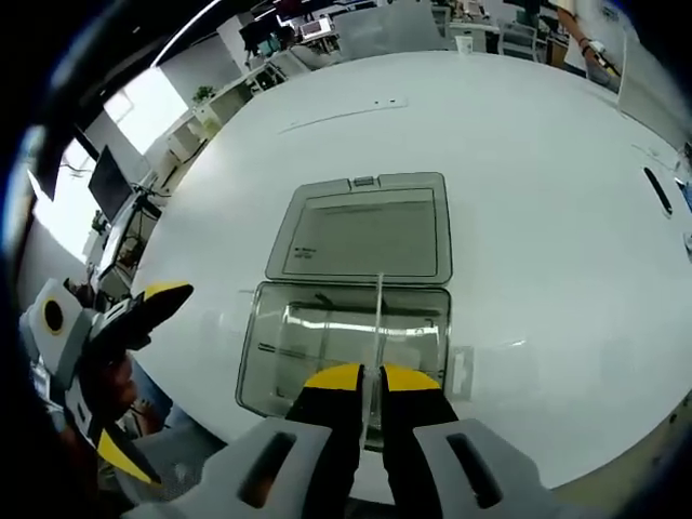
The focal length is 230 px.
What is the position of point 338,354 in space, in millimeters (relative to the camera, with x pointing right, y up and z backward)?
(-22, -80, -192)

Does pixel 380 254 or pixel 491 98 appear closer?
pixel 380 254

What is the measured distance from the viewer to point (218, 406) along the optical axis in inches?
7.62

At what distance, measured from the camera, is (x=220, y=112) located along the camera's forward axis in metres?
2.451

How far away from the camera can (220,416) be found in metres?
0.186

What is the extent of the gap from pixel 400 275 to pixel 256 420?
0.210m

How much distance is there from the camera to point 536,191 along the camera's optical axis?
207 millimetres

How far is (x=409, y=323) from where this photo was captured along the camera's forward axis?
0.617ft

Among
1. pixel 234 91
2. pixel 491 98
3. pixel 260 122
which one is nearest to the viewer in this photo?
pixel 491 98

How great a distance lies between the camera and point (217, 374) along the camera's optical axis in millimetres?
213

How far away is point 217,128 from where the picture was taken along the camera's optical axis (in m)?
2.613

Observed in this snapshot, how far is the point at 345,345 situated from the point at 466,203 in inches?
7.55

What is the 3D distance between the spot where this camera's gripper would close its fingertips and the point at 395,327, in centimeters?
6.4

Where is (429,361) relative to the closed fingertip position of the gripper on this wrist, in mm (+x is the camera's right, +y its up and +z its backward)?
(42, -24, -41)

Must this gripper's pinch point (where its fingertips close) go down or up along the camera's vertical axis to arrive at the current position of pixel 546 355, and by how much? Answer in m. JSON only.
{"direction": "down", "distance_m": 0.023}

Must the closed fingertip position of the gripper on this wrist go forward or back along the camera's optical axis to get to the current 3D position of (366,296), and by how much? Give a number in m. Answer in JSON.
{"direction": "forward", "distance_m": 0.056}

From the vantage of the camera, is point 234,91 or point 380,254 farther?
point 234,91

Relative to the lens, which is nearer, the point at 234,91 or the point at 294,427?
the point at 294,427

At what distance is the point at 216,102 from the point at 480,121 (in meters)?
3.948

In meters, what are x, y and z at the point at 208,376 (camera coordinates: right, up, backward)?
(-0.199, -0.144, -0.215)

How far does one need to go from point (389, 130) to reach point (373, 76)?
372 millimetres

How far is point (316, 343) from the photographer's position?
0.202 meters

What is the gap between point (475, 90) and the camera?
0.347 meters

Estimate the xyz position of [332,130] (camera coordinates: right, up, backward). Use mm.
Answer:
(-59, 252, -374)

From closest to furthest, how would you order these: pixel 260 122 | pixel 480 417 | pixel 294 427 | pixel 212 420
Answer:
pixel 294 427 → pixel 480 417 → pixel 212 420 → pixel 260 122

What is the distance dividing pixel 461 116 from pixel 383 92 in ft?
0.706
